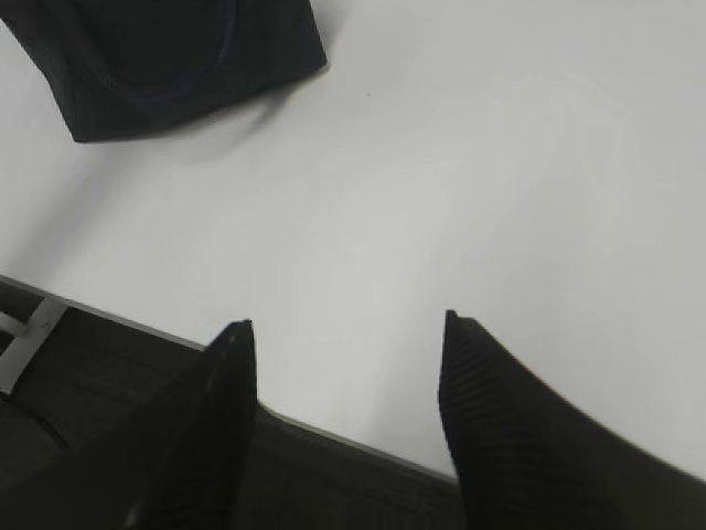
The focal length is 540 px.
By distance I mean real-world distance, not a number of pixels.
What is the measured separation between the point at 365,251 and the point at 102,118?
24.6 cm

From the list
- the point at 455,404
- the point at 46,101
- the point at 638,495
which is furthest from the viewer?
the point at 46,101

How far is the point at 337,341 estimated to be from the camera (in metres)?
0.368

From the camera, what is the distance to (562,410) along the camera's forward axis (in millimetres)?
83

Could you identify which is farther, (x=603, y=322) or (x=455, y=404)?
(x=603, y=322)

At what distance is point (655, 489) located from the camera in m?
0.062

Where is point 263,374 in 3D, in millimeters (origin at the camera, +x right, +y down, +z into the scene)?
(-61, 86, 358)

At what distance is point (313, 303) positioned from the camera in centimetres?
38.5

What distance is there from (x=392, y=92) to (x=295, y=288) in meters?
0.220

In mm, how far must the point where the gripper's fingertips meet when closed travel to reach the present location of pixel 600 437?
58

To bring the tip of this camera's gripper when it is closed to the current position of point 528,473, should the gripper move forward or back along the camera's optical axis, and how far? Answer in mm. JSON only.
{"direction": "back", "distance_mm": 49}

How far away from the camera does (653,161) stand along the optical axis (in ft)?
1.479

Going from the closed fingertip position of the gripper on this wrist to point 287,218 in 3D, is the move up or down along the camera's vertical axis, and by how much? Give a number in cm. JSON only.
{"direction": "up", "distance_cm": 4.6}

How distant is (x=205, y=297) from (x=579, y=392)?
26.0 centimetres

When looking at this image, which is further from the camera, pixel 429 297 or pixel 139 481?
pixel 429 297

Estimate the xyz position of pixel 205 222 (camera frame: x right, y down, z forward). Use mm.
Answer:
(-117, -17, 424)

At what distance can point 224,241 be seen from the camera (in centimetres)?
41.4

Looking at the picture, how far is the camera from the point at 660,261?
0.399 metres

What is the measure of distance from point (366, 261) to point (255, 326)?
0.094 meters

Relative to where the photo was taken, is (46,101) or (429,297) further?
(46,101)

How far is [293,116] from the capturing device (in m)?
0.485

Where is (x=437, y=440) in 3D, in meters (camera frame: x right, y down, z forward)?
(0.050, 0.120, 0.333)

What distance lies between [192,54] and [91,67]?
0.071m

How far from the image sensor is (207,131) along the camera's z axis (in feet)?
1.563

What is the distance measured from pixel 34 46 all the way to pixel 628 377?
0.479 m

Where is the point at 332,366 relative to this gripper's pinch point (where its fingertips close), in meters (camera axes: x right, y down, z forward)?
(-0.014, 0.055, 0.238)

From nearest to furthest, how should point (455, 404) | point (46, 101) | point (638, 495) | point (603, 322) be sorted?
point (638, 495)
point (455, 404)
point (603, 322)
point (46, 101)
